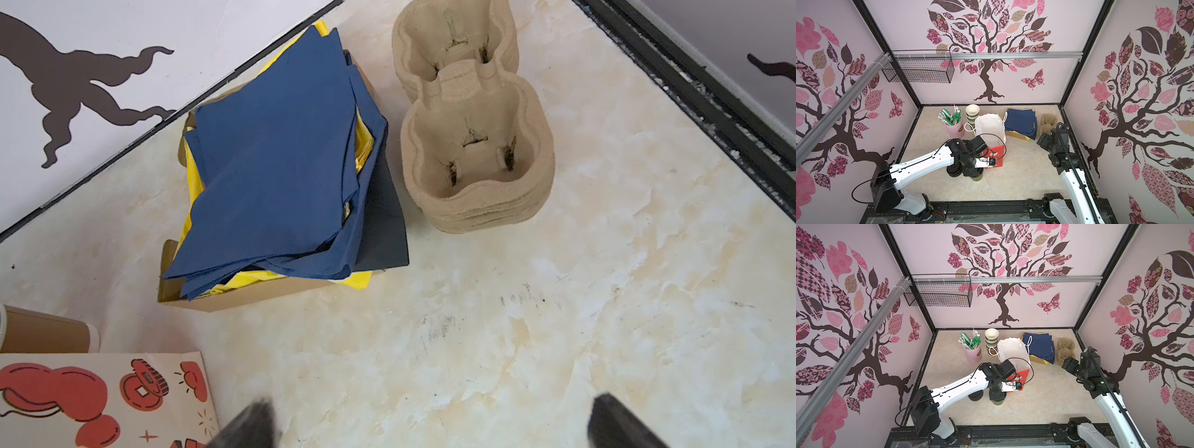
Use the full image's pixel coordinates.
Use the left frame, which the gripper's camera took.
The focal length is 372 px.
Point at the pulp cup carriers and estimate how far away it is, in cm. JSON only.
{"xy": [471, 121], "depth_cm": 30.5}
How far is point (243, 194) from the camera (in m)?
0.365
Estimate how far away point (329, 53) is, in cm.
36.2
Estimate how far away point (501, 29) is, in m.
0.304
